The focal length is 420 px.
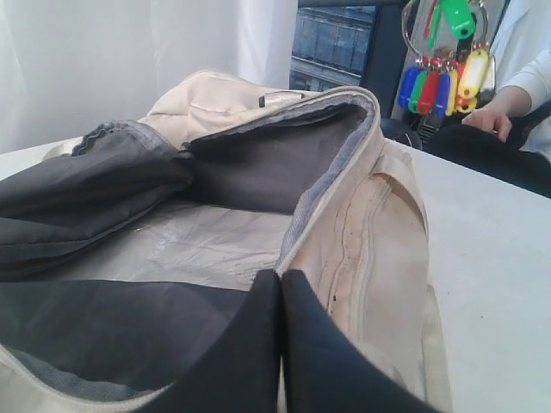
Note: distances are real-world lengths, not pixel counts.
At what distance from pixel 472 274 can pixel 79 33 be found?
0.663 m

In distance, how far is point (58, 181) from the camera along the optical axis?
31.0 cm

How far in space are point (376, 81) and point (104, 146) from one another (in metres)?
2.326

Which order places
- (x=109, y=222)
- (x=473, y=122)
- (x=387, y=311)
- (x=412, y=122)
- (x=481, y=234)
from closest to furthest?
(x=387, y=311), (x=109, y=222), (x=481, y=234), (x=473, y=122), (x=412, y=122)

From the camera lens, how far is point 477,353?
36.7 cm

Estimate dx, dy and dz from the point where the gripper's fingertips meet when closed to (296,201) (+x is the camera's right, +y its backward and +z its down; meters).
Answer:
(0.020, -0.297, -0.018)

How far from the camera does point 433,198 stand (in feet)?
2.063

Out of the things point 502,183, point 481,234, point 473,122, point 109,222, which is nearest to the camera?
point 109,222

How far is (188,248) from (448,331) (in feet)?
0.803

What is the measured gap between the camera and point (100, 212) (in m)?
0.339

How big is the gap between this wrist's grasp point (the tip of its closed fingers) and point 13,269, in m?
0.227

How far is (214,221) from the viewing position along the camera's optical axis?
1.347ft

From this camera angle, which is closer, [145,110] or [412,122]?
[145,110]

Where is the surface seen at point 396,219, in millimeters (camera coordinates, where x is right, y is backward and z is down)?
(96, -334, 25)

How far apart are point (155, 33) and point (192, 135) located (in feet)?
1.448

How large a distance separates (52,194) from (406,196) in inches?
10.68

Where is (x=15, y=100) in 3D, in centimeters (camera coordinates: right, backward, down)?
(-39.8, -65.6, -13.4)

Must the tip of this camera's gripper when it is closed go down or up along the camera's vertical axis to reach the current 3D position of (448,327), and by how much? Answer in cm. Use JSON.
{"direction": "down", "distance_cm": 9.7}

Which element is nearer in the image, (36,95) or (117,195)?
(117,195)

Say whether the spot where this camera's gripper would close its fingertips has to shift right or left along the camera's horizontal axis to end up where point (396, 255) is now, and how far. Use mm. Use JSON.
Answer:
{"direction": "right", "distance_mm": 85}

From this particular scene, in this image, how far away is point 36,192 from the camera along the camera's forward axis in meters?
0.303

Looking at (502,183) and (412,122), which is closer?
(502,183)

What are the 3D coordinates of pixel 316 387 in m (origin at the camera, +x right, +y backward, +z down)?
(0.006, -0.065, 0.030)

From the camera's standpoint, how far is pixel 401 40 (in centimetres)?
230.5

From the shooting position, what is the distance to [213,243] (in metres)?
0.374

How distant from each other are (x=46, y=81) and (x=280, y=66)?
0.553m

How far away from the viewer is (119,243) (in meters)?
0.363
